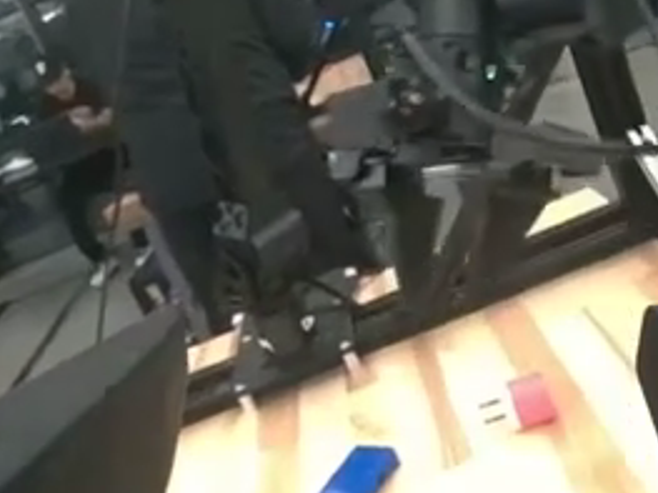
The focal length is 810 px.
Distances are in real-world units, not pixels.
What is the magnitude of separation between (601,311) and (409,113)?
12.52 inches

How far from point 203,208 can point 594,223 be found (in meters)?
0.39

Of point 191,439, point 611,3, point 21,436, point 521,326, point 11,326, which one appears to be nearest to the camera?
point 21,436

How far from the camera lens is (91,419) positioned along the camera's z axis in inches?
3.01

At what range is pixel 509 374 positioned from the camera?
0.66 metres

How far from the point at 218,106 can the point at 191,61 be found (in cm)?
4.2

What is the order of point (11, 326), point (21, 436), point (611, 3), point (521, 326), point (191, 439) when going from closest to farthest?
1. point (21, 436)
2. point (611, 3)
3. point (521, 326)
4. point (191, 439)
5. point (11, 326)

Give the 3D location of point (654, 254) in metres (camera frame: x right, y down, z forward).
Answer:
(0.300, 0.006, 0.738)

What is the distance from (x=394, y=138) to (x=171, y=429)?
391 millimetres

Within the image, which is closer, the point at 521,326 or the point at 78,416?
the point at 78,416

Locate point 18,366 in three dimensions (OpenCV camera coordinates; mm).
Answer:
(-1399, 537, 3721)

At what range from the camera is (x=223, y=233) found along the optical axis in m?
0.72

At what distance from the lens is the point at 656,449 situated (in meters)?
0.51

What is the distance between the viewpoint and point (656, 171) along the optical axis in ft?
2.32

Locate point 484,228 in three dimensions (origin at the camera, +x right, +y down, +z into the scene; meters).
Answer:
(0.088, -0.010, 0.456)

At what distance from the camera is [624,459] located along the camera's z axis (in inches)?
20.29

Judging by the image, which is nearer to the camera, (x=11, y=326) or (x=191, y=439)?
(x=191, y=439)

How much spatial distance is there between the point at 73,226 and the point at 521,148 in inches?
181.17

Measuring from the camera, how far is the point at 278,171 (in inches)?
27.10

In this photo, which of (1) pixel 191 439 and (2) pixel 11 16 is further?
(2) pixel 11 16

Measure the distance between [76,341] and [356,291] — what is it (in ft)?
10.31

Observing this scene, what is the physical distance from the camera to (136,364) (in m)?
0.09

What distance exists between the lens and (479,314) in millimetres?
769
